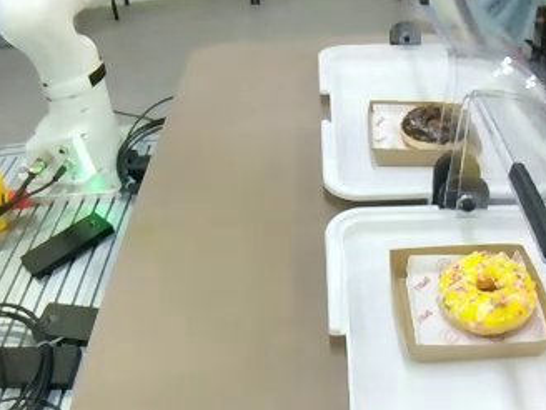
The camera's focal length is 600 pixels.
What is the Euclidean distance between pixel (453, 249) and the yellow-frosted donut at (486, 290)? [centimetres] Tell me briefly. As the crow flies, pixel (453, 249) to the yellow-frosted donut at (486, 290) is 6.8 cm.
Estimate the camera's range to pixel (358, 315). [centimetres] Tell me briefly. Looking through the camera, pixel (358, 315) is about 56.1 cm away.
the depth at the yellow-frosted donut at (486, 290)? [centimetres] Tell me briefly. The yellow-frosted donut at (486, 290) appears at a camera distance of 54.6 cm.
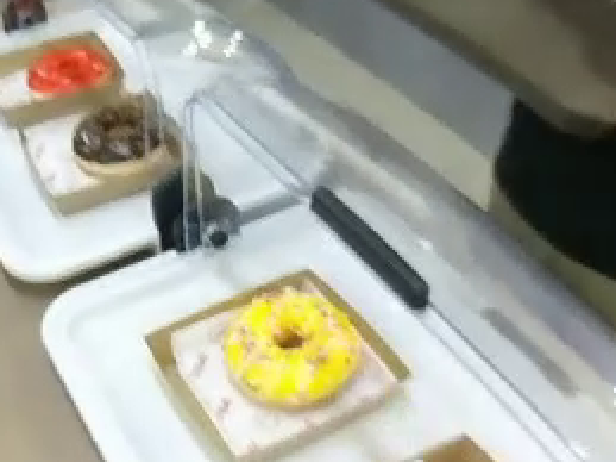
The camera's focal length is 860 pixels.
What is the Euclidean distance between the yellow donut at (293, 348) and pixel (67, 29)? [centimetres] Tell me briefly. As the crow flies, the yellow donut at (293, 348) to pixel (67, 29) is 59.5 cm.
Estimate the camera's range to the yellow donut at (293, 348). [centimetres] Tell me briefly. Looking through the camera, the yellow donut at (293, 348) is about 59.2 cm away.
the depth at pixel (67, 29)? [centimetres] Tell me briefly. Pixel (67, 29) appears at a camera distance of 100.4 cm.
